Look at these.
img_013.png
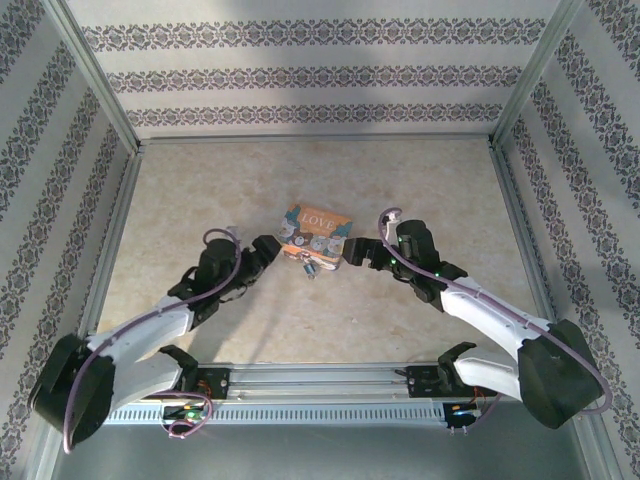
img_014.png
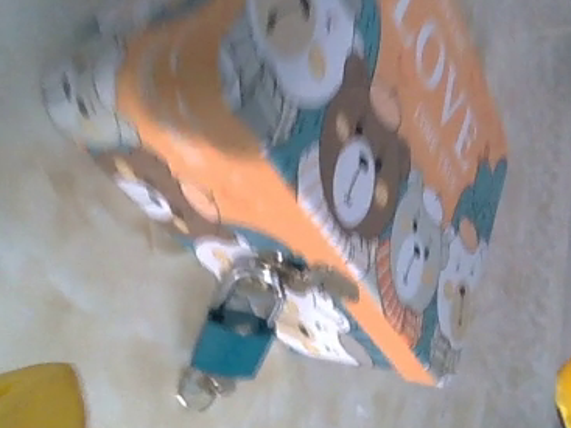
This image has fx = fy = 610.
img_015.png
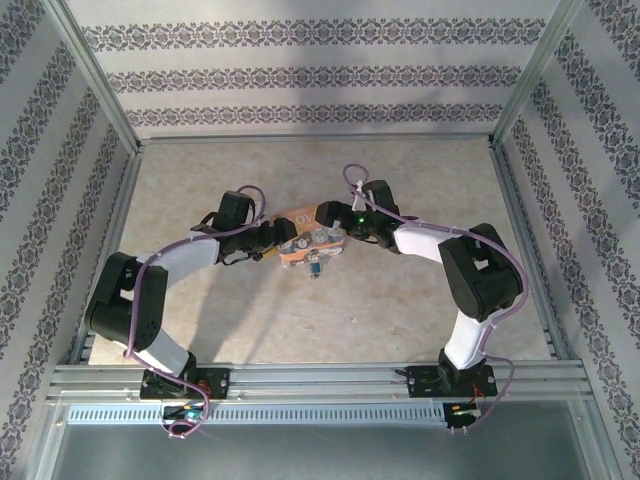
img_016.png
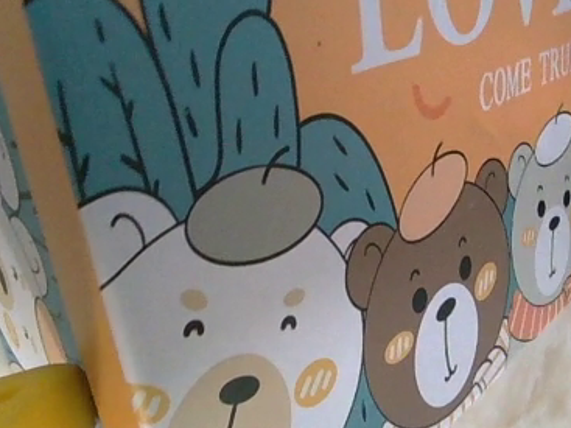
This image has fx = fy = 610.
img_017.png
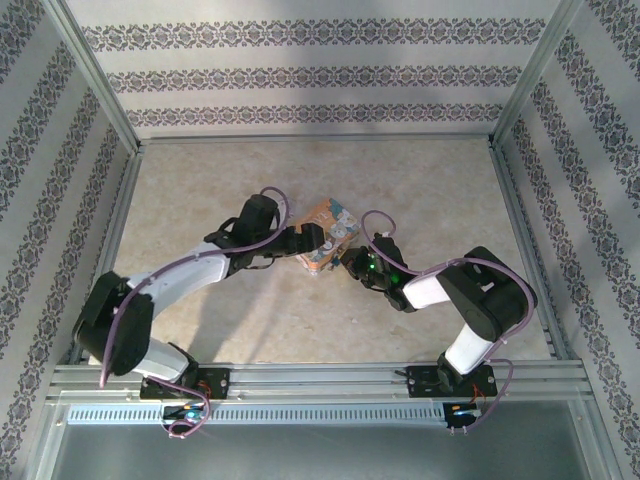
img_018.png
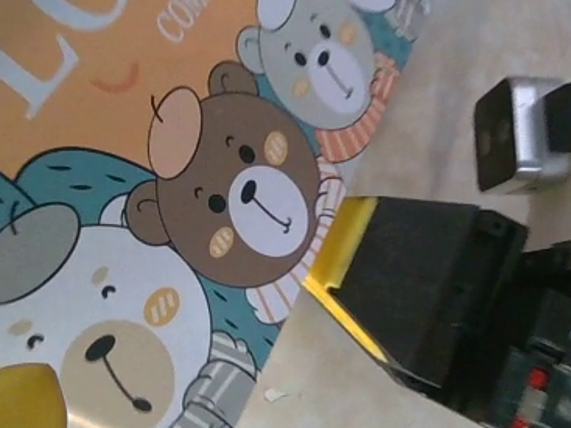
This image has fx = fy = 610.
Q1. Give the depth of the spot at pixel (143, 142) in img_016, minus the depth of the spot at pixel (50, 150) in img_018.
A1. -2.3 in.

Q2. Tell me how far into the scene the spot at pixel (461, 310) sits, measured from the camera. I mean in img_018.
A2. 7.9 in.

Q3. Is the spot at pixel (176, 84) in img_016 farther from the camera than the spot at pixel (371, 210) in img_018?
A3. No.

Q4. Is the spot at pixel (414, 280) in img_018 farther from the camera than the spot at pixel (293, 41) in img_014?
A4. Yes.

